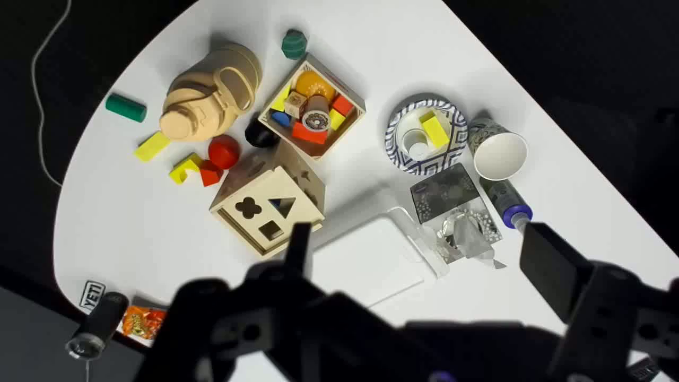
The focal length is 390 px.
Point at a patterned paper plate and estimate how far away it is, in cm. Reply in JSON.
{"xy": [418, 104], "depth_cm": 70.0}
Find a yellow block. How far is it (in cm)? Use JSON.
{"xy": [430, 122], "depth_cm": 71.3}
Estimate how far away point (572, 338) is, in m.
0.082
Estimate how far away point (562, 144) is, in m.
0.764
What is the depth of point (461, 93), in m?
0.709
